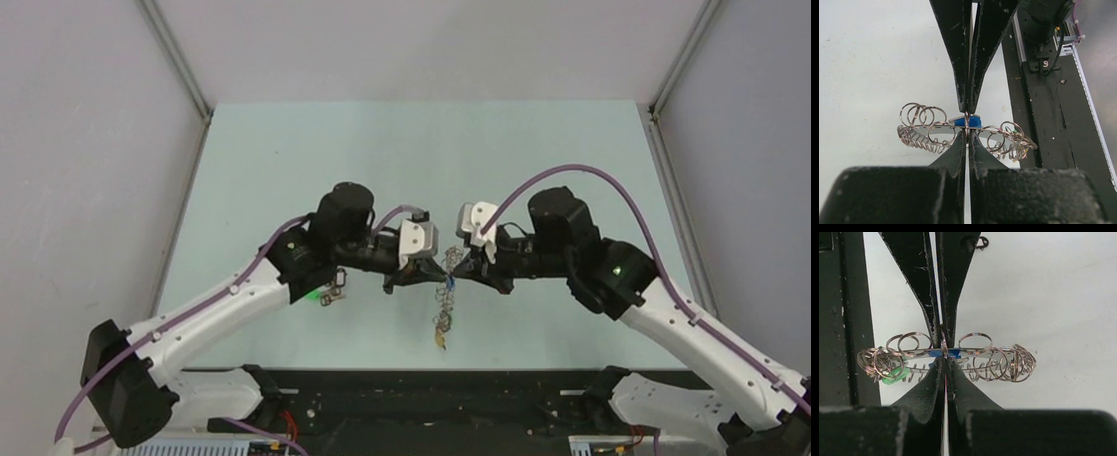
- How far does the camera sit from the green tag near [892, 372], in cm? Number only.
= 19.1
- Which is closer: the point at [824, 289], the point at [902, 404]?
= point at [902, 404]
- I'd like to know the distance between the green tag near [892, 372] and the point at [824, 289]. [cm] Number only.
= 27.5
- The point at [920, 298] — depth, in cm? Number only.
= 13.5
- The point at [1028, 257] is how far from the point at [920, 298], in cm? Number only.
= 36.4
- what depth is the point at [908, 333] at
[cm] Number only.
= 37.4
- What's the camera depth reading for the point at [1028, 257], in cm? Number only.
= 45.0
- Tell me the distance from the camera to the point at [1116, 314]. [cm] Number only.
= 45.2
